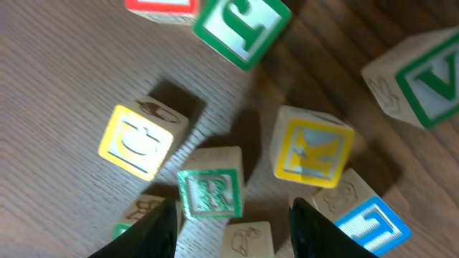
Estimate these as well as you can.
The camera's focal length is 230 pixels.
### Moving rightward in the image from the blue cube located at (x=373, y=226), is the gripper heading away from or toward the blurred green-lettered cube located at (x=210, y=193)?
Away from.

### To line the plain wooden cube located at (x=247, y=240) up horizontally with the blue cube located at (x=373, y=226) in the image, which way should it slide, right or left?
Right.

